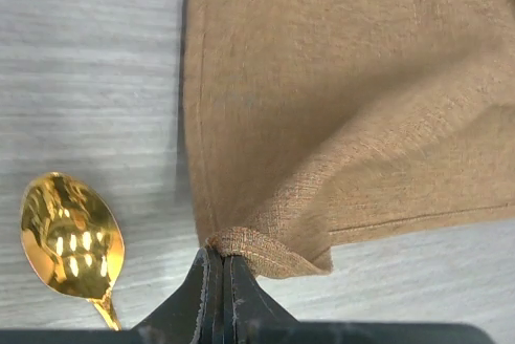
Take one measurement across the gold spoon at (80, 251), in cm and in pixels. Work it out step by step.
Real span ≈ 4.4 cm
Opposite edges: (24, 251), (124, 251)
Span in the image = 124 − 24 = 100 px
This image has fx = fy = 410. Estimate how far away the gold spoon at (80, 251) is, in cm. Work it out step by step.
Depth = focal length × real span ÷ span in the image = 410 × 4.4 ÷ 100 = 18.0 cm
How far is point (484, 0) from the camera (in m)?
0.289
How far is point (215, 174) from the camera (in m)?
0.221
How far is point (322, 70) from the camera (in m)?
0.247
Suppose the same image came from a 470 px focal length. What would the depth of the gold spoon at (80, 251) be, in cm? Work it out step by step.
Depth = focal length × real span ÷ span in the image = 470 × 4.4 ÷ 100 = 20.7 cm
